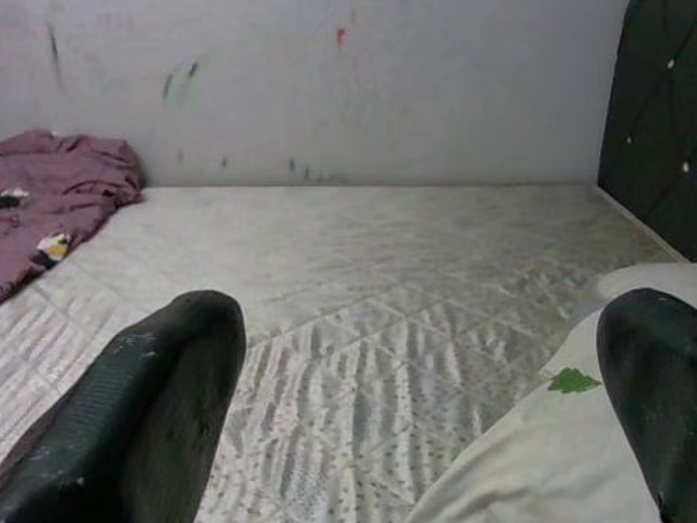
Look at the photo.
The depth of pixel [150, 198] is 58.0 inches.
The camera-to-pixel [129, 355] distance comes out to 2.9 inches.
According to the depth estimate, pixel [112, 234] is 49.8 inches from the camera.
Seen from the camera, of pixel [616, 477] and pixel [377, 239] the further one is pixel [377, 239].
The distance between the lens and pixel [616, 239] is 45.8 inches.
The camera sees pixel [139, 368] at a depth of 2.8 inches.
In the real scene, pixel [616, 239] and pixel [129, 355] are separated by 48.8 inches, point to point.
